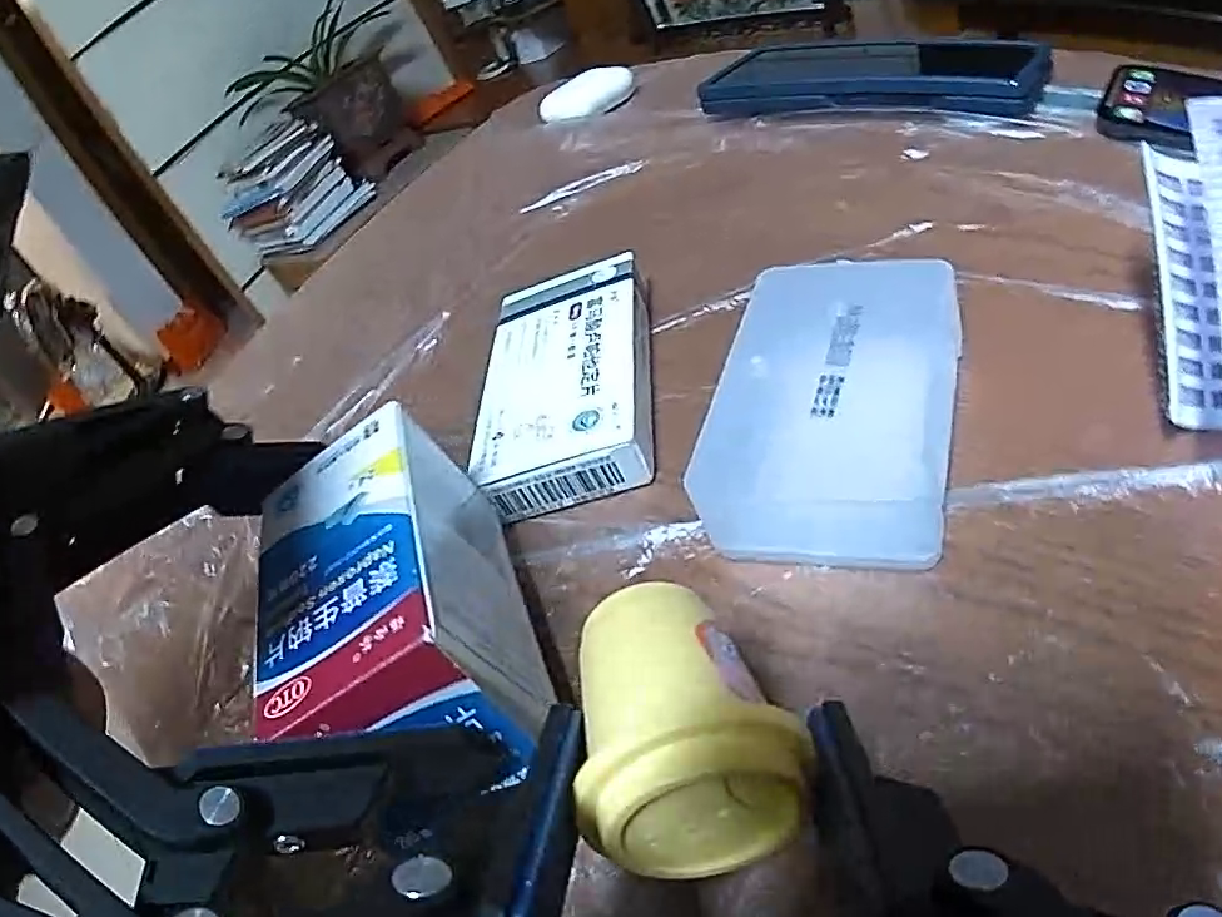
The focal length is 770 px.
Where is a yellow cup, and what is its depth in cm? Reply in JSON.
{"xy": [690, 786], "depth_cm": 10.0}
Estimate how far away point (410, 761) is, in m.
0.120
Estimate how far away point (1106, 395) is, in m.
0.171
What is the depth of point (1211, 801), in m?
0.113
